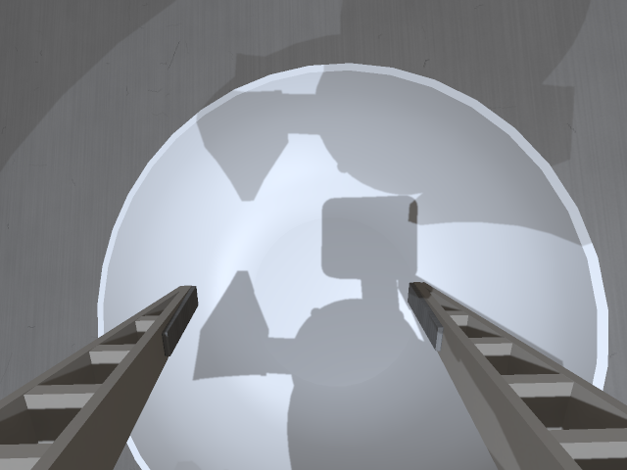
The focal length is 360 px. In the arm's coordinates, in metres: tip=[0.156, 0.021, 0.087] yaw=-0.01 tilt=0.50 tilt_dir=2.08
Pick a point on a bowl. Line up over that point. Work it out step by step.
Bowl: pixel (332, 265)
Where the gripper would land: (331, 288)
Error right in the image: about 0.001 m
Error up in the image: about 0.011 m
Image right, in the arm's axes = (cos(yaw), sin(yaw)) = (cos(-0.01), sin(-0.01)) = (1.000, -0.010)
Image up, in the arm's axes = (-sin(yaw), cos(yaw)) = (0.010, 1.000)
Move = error right * image right + error up * image up = 0.001 * (1.000, -0.010) + 0.011 * (0.010, 1.000) = (0.001, 0.011) m
Goal = tip + move = (0.156, 0.021) + (0.001, 0.011) = (0.157, 0.032) m
Length of the move = sqrt(0.001^2 + 0.011^2) = 0.011 m
Lined up already (within 0.02 m)? 0.011 < 0.02, so yes
